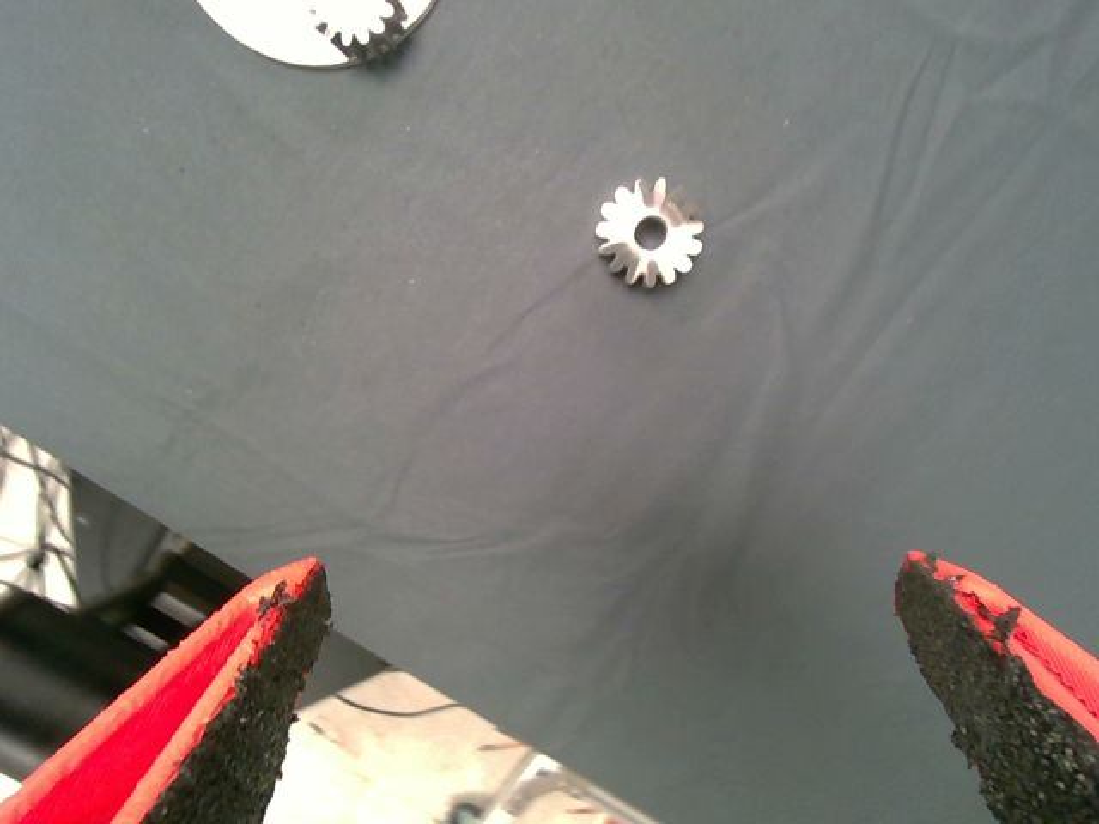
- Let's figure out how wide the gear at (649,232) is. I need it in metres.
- 0.046 m, roughly.
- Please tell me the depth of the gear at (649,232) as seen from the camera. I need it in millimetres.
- 327 mm from the camera.
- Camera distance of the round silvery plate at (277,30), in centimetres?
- Looks like 31.7 cm.
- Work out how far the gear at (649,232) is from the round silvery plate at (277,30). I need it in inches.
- About 8.1 in, straight-line.
